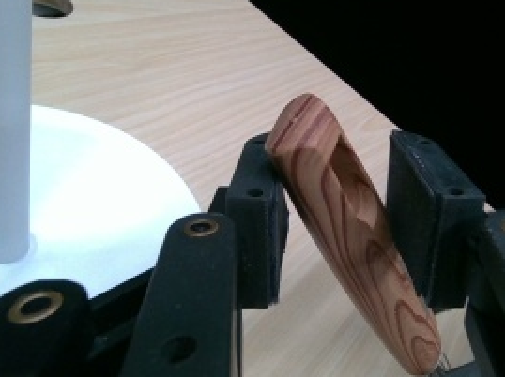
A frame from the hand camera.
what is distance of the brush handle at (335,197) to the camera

Somewhere near 9.5 centimetres.

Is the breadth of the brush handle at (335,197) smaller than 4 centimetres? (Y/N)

Y

